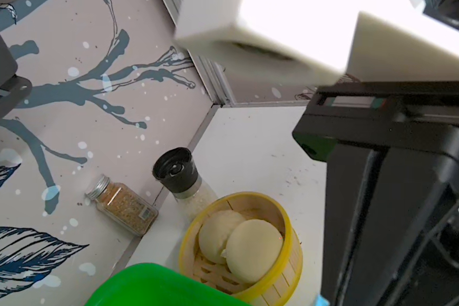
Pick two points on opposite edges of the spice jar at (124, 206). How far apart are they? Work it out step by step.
True span ≈ 11.2 cm
Edge pixels: (95, 185), (151, 225)
Span in pixels = √((151 − 95)² + (225 − 185)²) = 69 px
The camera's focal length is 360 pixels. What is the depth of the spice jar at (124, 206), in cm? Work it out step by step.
Depth = focal length × true span / span in pixels = 360 × 11.2 / 69 = 58.4 cm
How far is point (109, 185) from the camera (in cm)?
60.1
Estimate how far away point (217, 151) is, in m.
0.734
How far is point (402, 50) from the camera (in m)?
0.094
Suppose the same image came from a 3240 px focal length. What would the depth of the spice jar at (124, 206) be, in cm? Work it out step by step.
Depth = focal length × true span / span in pixels = 3240 × 11.2 / 69 = 525.9 cm
